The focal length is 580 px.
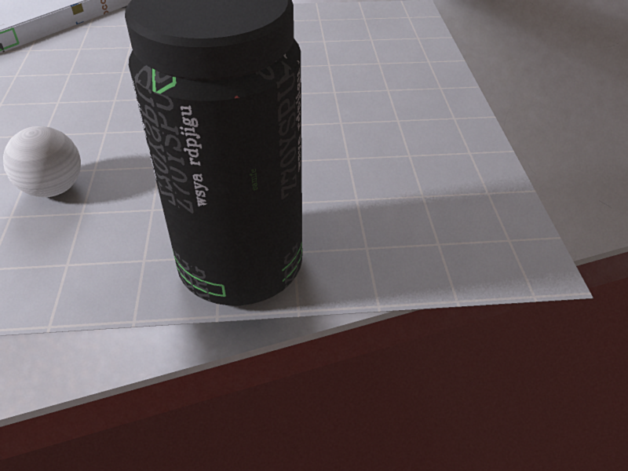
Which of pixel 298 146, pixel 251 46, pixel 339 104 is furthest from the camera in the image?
pixel 339 104

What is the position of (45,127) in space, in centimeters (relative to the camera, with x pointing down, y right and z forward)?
(-6.0, -14.9, 32.1)

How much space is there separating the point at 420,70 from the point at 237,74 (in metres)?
0.281

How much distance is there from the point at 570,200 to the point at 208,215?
0.723ft

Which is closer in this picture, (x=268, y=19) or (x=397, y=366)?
(x=268, y=19)

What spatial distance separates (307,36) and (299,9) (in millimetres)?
53

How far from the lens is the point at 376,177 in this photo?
352mm

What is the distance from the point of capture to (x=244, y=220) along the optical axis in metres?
0.237

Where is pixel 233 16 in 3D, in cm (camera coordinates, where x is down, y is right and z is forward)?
(-7.4, -2.7, 19.5)

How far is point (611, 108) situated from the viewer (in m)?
0.409

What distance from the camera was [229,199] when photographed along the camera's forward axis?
0.745 ft

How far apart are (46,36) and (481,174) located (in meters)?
0.367

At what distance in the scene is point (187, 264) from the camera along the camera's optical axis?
264mm

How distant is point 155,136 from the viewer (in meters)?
0.216

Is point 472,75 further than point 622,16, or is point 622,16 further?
point 622,16

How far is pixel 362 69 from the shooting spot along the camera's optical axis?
443 mm

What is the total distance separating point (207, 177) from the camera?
21.9cm
